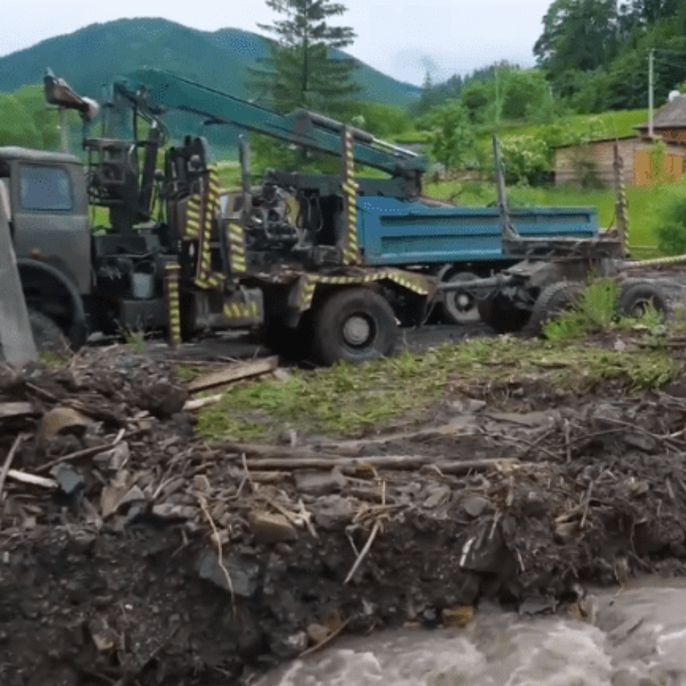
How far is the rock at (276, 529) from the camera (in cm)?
687.1
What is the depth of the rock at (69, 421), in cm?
752.7
